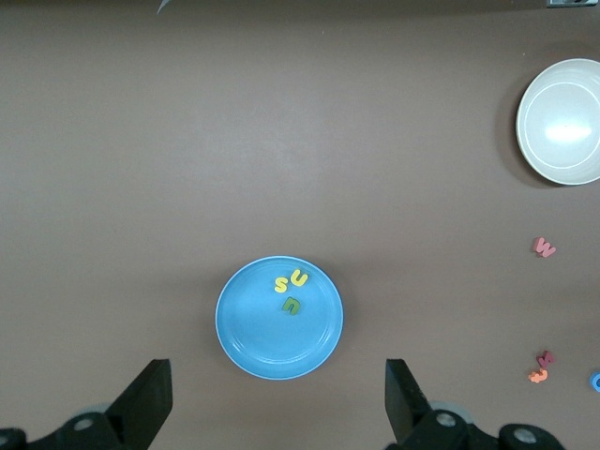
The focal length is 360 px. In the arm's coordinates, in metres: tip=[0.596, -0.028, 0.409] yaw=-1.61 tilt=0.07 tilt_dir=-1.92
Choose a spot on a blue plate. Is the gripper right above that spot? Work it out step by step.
Blue plate: pixel (258, 337)
Spot straight below the gripper: (279, 240)
Gap right in the picture ~ -0.039 m
Gap up in the picture ~ -0.156 m
Picture right, in the arm's axes = (cos(yaw), sin(yaw)) = (cos(-1.61), sin(-1.61)) = (-0.039, -0.999)
Picture up, in the arm's axes = (-sin(yaw), cos(yaw)) = (0.999, -0.039)
Move = gap right * picture right + gap up * picture up = -0.039 * (-0.039, -0.999) + (-0.156) * (0.999, -0.039) = (-0.154, 0.045) m
Target = tip + move = (0.596, -0.028) + (-0.154, 0.045) = (0.442, 0.017) m
Distance to move = sqrt((-0.154)**2 + 0.045**2) = 0.160 m
Lined up (within 0.02 m)? 0.160 >= 0.02, so no
